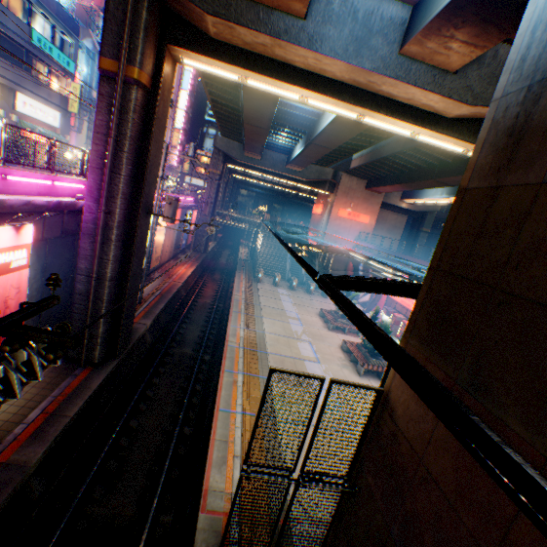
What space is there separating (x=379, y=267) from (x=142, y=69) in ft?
34.6

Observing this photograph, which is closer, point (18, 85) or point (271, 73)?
point (271, 73)

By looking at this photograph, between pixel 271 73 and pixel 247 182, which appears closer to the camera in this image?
pixel 271 73

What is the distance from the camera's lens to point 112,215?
11.6m

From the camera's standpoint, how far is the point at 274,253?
43.3 m

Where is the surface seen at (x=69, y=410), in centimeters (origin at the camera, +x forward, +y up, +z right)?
(1007, -451, -671)

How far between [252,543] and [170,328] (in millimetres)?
15420

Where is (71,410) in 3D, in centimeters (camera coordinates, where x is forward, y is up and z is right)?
(1006, -453, -664)

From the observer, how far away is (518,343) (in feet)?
12.9

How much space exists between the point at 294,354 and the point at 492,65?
15.6 m

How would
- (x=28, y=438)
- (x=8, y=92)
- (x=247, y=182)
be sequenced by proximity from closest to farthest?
(x=28, y=438), (x=8, y=92), (x=247, y=182)

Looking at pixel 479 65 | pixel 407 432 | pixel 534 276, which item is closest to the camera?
pixel 534 276

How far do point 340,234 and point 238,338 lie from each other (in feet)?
95.7

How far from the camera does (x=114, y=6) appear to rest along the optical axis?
10247 mm

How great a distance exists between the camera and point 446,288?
548cm

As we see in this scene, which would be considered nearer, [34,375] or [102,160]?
[34,375]

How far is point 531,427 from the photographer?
3490 mm

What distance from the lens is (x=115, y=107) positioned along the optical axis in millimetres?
10602

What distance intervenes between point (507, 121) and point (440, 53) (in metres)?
7.05

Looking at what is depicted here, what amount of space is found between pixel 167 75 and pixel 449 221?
1139 cm

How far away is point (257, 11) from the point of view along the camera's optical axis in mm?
10150

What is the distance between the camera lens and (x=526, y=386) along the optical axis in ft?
12.1

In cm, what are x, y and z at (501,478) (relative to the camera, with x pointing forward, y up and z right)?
(186, -126, 140)
